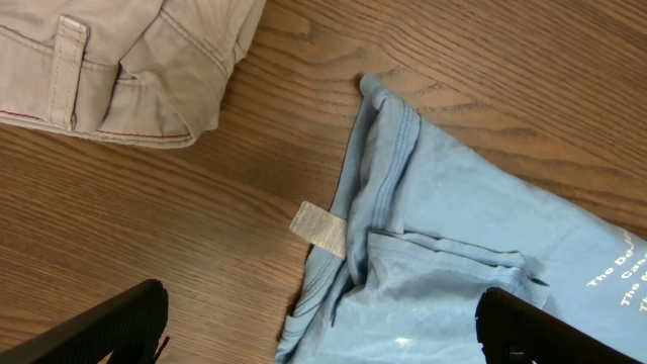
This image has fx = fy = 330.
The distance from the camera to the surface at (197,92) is 178 millimeters.
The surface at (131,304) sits 79 millimeters from the camera.
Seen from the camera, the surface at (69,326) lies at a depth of 65 millimeters.
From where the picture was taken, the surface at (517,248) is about 251 millimeters away.
